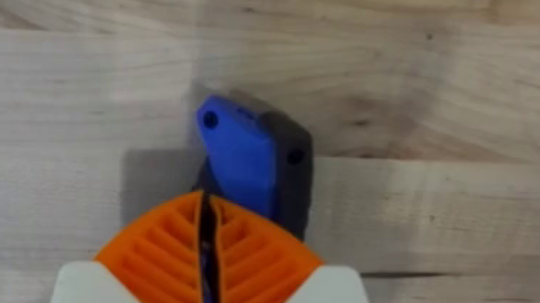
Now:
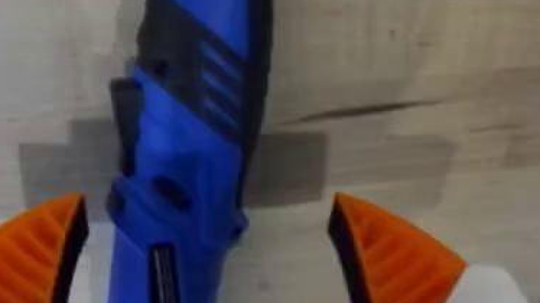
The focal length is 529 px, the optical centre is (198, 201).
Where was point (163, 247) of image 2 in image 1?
moved
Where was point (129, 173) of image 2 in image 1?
moved
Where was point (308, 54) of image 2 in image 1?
[359, 226]
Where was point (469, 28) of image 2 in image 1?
[497, 220]
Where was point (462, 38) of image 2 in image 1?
[490, 227]
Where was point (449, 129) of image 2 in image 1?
[469, 297]
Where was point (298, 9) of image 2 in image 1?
[357, 190]
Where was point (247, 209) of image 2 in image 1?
out of view
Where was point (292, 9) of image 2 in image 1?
[352, 190]
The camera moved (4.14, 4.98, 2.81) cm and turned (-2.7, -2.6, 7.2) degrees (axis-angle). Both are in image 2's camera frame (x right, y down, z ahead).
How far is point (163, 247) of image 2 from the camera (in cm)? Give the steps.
Match in image 1: it moved, so can't triangulate
Depth ~ 19.2 cm
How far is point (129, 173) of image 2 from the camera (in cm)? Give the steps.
Match in image 1: it moved, so can't triangulate
Depth ~ 19.1 cm
